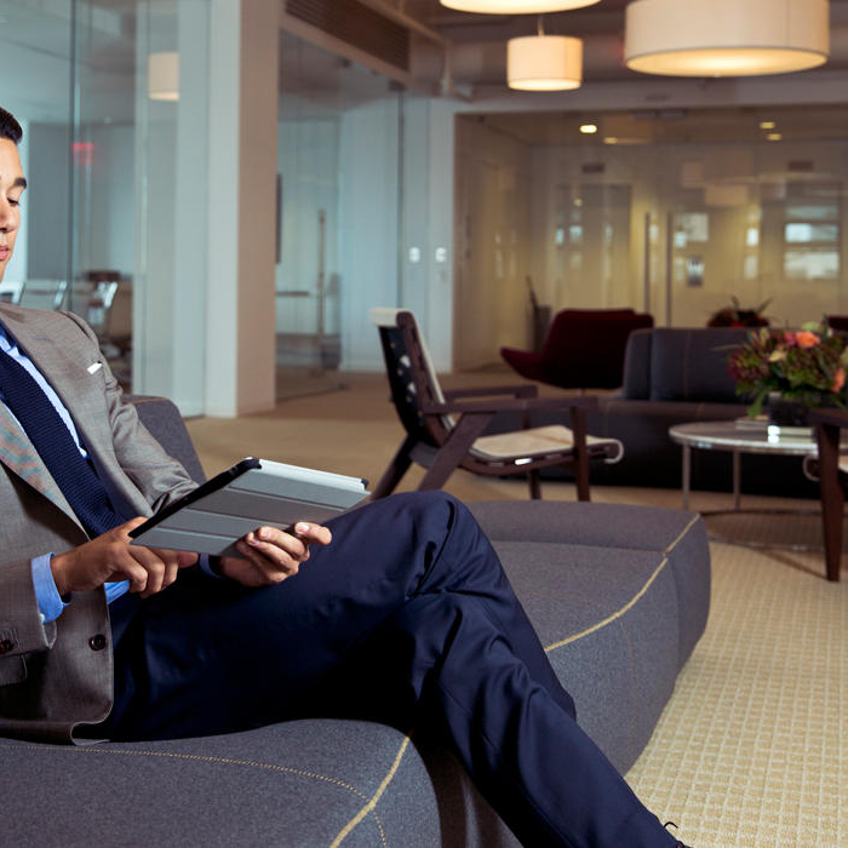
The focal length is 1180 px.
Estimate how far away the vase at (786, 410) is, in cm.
476.6
